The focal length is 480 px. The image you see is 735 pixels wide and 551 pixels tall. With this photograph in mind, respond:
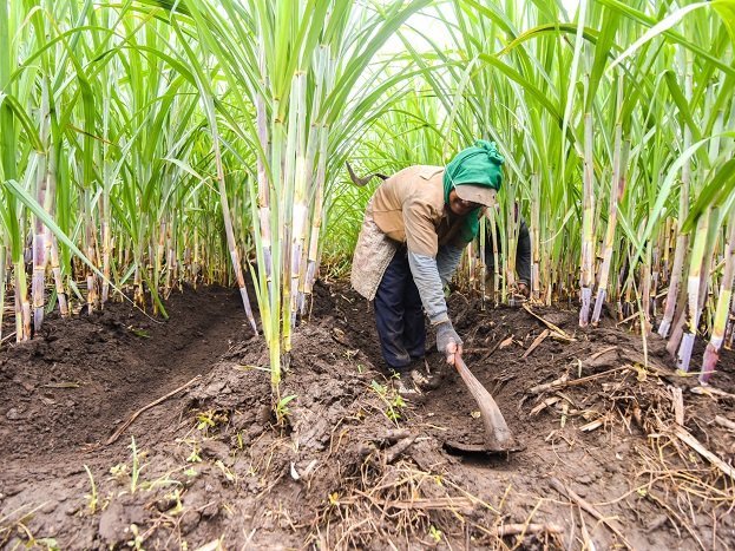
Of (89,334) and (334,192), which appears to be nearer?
(89,334)

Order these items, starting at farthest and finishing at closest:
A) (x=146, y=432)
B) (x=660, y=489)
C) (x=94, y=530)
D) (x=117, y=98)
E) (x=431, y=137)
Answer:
(x=431, y=137)
(x=117, y=98)
(x=146, y=432)
(x=660, y=489)
(x=94, y=530)

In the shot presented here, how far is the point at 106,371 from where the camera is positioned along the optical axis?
1.46 metres

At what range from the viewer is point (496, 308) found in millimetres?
2094

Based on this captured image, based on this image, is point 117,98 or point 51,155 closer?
point 51,155

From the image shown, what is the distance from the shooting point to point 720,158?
102 centimetres

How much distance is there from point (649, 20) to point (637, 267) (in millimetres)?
1357

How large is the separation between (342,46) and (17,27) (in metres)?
0.84

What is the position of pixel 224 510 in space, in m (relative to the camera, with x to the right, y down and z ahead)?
(-0.25, 0.41, 0.83)

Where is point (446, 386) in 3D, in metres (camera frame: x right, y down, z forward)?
(0.31, 0.44, 1.89)

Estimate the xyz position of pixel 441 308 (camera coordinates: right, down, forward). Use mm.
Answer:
(267, 118, 1720)

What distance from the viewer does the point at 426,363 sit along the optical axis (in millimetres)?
2157

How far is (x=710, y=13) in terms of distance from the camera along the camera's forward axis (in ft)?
3.41

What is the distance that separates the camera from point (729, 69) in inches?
27.7

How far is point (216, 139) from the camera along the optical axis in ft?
3.67

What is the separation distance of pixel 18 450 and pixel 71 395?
0.25 m

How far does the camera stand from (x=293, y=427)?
1.00 m

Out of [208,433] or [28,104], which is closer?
[208,433]

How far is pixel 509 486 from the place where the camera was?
3.08 ft

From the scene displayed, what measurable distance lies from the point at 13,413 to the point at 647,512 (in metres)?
1.36

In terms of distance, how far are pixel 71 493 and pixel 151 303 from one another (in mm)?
1337

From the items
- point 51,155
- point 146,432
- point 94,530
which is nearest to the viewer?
point 94,530

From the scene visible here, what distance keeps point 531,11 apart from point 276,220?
1298 mm
